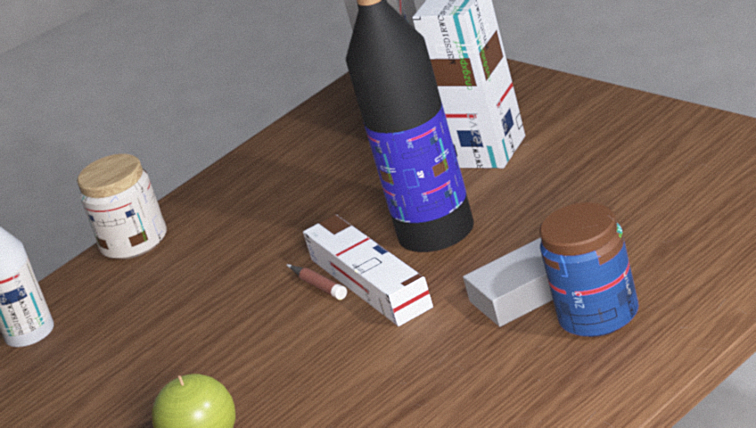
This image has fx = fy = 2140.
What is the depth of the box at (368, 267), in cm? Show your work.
Actual span ≈ 5.7 cm
Opposite edges: (351, 290), (383, 249)
Apparent span = √((383 - 351)² + (290 - 249)²) = 52 px
Depth = focal length · actual span / apparent span = 2140 · 5.7 / 52 = 234.6 cm
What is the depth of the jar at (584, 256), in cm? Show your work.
Actual span ≈ 13.5 cm
Opposite edges: (572, 204), (604, 335)
Apparent span = √((604 - 572)² + (335 - 204)²) = 135 px
Depth = focal length · actual span / apparent span = 2140 · 13.5 / 135 = 214.0 cm
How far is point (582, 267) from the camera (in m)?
2.102
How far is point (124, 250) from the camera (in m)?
2.509
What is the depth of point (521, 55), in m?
4.057
